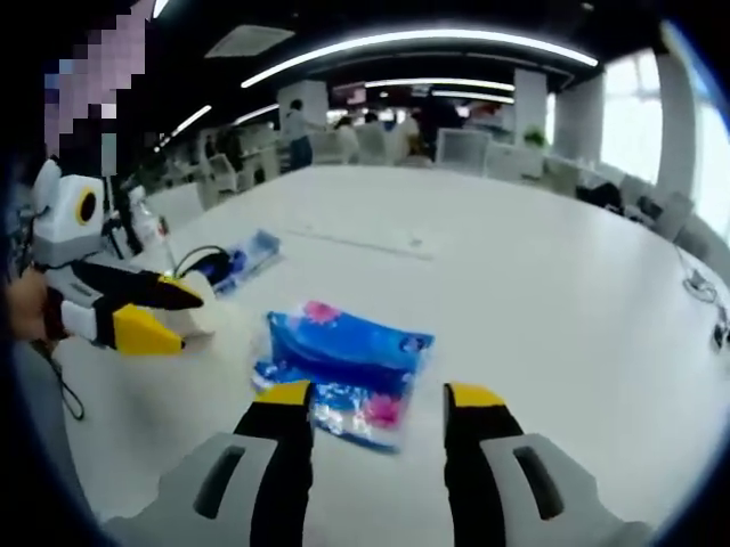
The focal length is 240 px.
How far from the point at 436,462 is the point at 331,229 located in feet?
1.218

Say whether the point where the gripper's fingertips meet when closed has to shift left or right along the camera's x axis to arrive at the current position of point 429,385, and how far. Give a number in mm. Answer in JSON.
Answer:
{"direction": "right", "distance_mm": 30}

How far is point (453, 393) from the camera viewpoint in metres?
0.082

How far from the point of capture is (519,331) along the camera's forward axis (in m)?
0.206

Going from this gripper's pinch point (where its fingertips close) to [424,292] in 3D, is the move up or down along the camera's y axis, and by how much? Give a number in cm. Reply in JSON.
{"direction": "up", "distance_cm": 4.0}

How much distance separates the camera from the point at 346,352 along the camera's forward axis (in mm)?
185

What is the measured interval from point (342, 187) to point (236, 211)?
1.015 feet

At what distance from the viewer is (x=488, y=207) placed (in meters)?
0.472

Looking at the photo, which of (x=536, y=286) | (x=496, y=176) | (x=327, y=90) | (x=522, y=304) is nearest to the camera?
(x=522, y=304)

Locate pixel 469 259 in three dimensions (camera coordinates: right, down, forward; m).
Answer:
(0.127, -0.026, 0.312)

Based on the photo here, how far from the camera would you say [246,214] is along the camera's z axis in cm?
53.8

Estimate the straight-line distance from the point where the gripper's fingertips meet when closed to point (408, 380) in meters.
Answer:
0.029

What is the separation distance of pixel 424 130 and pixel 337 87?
1.640 meters

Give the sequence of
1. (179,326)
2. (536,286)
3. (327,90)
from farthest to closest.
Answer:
(327,90), (536,286), (179,326)

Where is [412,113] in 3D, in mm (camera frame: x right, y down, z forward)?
(437, -2005, 2413)

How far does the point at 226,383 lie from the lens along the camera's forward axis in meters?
0.173

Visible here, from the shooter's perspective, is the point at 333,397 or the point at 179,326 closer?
the point at 333,397

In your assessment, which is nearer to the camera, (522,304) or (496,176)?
(522,304)

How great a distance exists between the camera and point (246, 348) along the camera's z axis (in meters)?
0.208

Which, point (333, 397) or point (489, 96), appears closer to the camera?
point (333, 397)

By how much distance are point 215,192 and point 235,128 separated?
2.611m

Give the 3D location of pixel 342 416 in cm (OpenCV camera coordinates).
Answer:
(-2.4, 9.7, 15.0)

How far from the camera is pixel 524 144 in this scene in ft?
8.111

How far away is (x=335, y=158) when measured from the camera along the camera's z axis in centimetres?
266.6

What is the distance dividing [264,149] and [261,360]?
4517 millimetres

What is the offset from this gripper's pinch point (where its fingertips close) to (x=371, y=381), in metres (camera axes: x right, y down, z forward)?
(-0.015, 0.018, 0.035)

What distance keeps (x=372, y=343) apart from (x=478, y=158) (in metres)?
2.037
